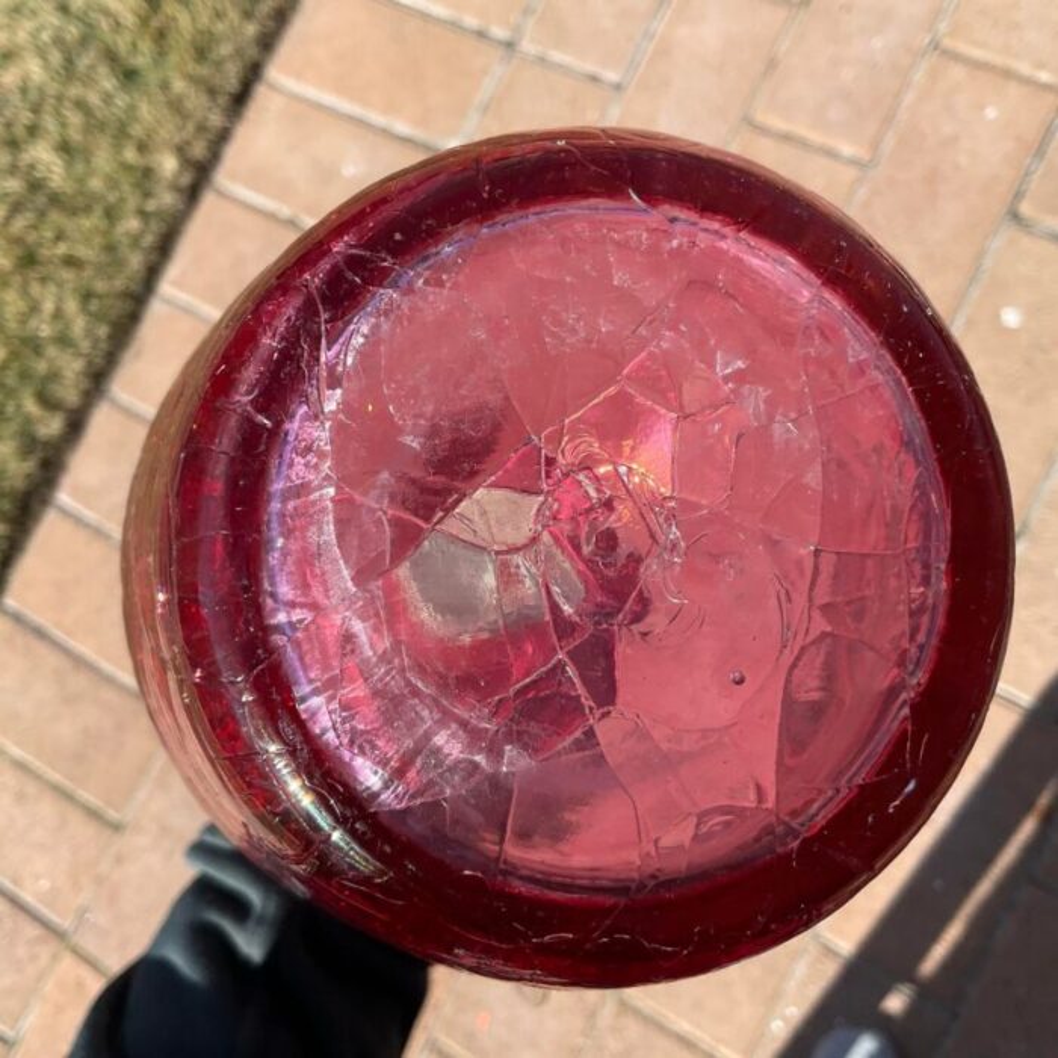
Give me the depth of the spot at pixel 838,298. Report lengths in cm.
25.6 cm
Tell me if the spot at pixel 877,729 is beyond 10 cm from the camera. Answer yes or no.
yes
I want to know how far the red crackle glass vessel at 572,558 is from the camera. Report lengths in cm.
23.5 cm
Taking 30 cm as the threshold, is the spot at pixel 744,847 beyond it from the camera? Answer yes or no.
no
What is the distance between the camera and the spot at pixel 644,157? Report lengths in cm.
26.6 cm
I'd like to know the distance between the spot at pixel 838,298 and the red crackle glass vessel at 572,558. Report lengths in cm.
5.8 cm
